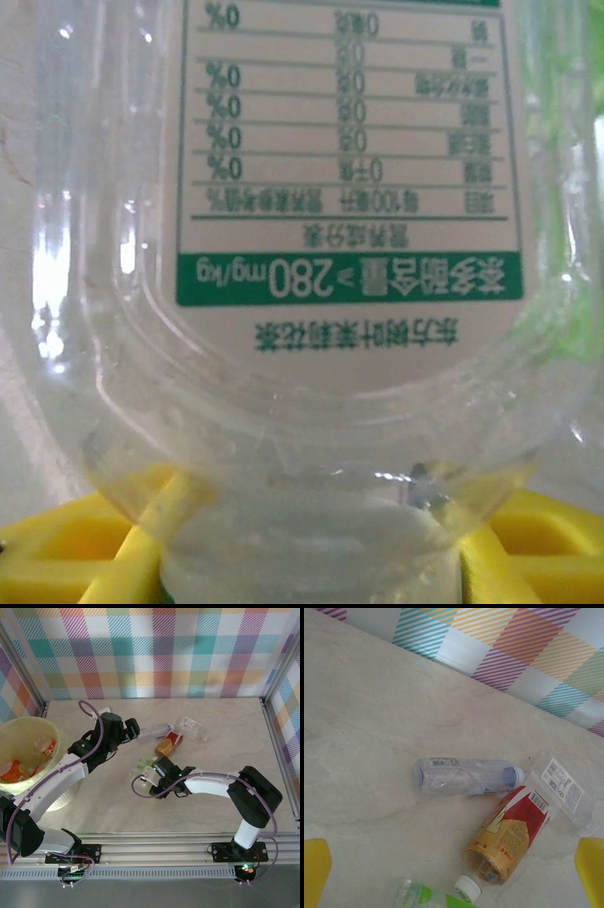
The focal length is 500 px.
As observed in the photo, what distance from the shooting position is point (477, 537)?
65 millimetres

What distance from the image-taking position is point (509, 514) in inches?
2.73

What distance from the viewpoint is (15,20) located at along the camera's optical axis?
116 mm

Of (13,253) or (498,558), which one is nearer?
(498,558)

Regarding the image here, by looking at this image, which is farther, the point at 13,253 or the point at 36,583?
the point at 13,253

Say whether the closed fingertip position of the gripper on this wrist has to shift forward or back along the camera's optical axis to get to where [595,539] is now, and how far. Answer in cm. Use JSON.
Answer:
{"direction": "back", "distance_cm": 3.1}

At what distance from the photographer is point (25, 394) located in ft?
0.36

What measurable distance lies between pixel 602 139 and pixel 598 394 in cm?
6.4

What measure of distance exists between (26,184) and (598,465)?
0.15 m

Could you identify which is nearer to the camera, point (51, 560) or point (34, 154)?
point (51, 560)

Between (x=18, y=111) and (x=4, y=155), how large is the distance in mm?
11

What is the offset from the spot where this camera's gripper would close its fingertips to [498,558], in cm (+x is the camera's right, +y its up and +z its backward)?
(2.2, 0.5, 3.4)

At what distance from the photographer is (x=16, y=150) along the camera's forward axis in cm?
11.3

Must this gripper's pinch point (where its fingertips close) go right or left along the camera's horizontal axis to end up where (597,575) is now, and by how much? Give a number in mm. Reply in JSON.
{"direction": "right", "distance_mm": 32}

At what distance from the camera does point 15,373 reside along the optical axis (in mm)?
109

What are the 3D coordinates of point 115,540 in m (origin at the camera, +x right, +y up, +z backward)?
(-0.027, -0.034, -0.070)

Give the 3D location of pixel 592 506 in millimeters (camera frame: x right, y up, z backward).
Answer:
(69, -49, -116)

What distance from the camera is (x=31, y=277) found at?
0.364 feet

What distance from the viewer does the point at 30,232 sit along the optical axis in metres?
0.11

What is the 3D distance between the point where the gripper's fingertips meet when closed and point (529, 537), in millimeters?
39

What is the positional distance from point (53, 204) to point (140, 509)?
0.07m

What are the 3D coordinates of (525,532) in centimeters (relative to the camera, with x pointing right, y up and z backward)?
(3.1, -3.2, -6.9)

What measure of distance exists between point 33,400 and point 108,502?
4.8 centimetres

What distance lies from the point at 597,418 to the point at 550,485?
0.02 meters

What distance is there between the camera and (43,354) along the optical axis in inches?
4.23
